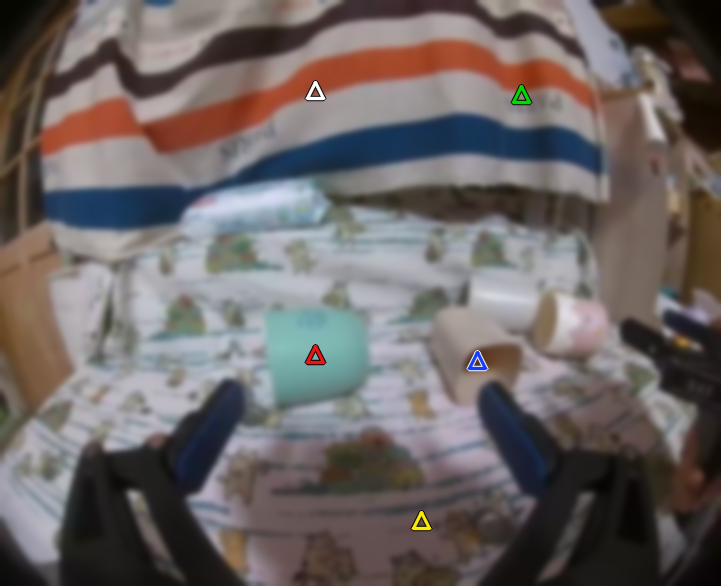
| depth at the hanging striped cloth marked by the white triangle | 335 millimeters |
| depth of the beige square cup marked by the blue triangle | 280 millimeters |
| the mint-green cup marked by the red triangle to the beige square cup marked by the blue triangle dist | 177 millimeters |
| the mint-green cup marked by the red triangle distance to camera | 221 millimeters |
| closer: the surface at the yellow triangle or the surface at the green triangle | The surface at the yellow triangle |
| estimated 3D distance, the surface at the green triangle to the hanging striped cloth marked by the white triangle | 368 millimeters |
